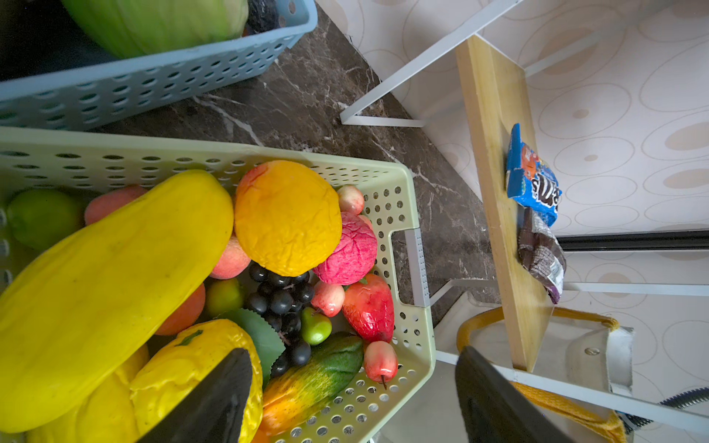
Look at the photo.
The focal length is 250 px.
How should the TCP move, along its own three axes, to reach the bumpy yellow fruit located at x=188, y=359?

Left: 8.4 cm, down: 3.0 cm and forward: 2.5 cm

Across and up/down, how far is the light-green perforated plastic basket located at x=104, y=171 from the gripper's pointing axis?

Left: 13.1 cm and up: 5.1 cm

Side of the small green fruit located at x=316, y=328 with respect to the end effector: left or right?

Left

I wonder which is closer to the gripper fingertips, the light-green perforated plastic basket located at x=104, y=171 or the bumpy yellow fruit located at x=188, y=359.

The bumpy yellow fruit

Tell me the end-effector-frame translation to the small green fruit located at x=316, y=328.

Left: 3.1 cm, down: 9.9 cm and forward: 10.5 cm

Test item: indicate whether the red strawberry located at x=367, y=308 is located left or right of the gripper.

Right

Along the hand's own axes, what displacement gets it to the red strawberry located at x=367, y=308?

Right: 1.9 cm, down: 10.0 cm and forward: 12.8 cm

